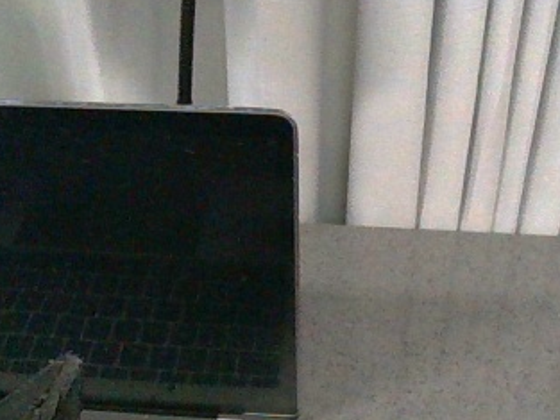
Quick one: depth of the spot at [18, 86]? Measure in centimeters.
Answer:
64.7 centimeters
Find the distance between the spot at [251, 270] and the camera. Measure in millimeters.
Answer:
346 millimeters
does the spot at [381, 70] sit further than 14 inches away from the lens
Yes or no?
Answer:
yes
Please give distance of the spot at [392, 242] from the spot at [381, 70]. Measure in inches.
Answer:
5.9 inches
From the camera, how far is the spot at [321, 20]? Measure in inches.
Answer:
21.7 inches
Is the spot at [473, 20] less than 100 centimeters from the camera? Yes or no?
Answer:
yes
